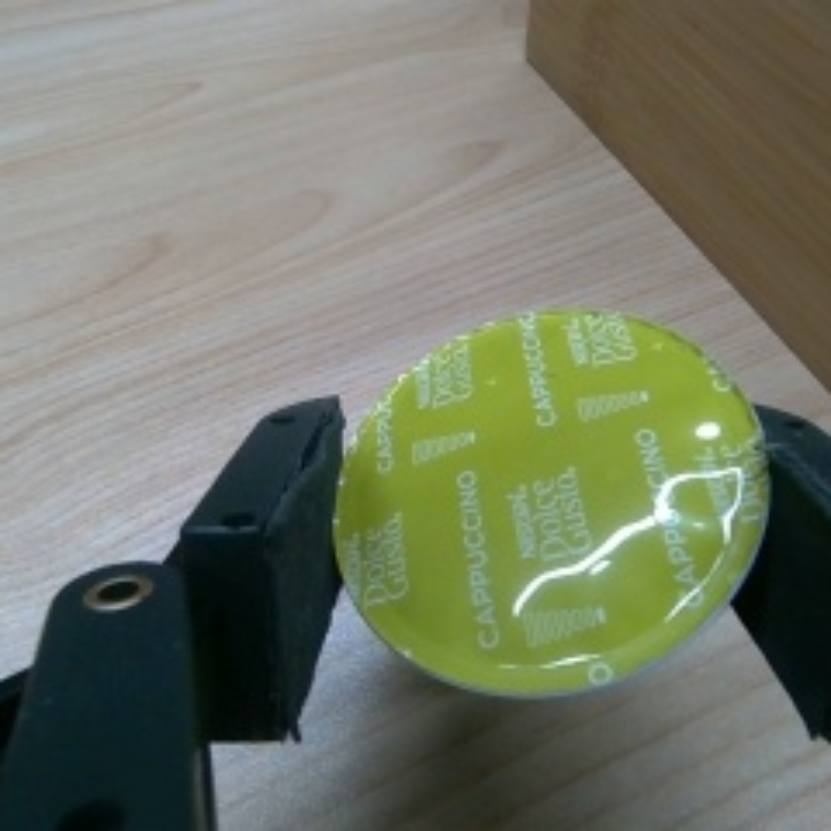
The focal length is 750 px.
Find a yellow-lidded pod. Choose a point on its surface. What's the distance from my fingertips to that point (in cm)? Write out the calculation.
Where the fingertips would meet: at (518, 465), depth: about 11.4 cm
Yellow-lidded pod: at (552, 496), depth: about 7.6 cm
Ahead = object depth - fingertip depth = 7.6 - 11.4 = -3.8 cm
Right of the fingertips: about 0.0 cm
Down from the fingertips: about 0.1 cm
Total distance = sqrt(ahead^2 + right^2 + down^2) = sqrt((-3.8)^2 + 0.0^2 + 0.1^2) = 3.8 cm
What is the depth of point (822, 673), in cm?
7.2
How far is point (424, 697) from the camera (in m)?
0.127
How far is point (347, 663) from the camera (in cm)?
13.1
